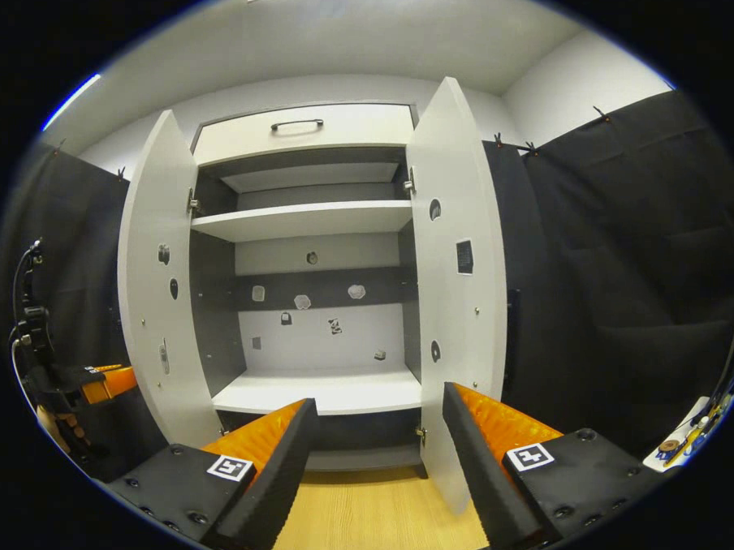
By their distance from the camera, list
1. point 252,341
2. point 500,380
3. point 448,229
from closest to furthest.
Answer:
point 500,380 < point 448,229 < point 252,341

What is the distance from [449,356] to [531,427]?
278 mm

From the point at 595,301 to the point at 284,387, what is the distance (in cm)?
121.7

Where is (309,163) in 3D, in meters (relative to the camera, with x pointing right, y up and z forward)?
(-0.139, 0.307, 0.567)

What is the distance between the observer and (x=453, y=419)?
0.112 meters

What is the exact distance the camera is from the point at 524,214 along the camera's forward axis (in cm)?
101.3

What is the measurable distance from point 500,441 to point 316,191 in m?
0.811

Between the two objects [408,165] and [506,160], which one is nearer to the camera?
[408,165]

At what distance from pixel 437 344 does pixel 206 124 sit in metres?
0.761

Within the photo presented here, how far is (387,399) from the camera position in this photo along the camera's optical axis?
1.692ft

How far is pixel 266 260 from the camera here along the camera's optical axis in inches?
30.15

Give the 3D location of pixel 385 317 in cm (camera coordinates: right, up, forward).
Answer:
(5.7, -15.1, 79.9)

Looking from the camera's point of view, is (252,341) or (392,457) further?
(252,341)

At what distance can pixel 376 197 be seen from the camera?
30.71 inches

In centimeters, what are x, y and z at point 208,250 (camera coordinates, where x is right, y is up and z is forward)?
(-39.5, 7.4, 55.9)

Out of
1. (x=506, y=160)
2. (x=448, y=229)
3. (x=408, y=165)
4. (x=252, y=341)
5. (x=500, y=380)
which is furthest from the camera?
(x=506, y=160)

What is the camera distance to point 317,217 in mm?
532

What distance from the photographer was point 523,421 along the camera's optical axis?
8.5 cm

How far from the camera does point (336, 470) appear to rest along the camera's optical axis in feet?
1.596

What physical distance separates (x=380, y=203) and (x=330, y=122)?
0.253 m

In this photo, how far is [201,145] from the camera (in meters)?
0.443

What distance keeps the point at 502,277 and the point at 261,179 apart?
0.662 m
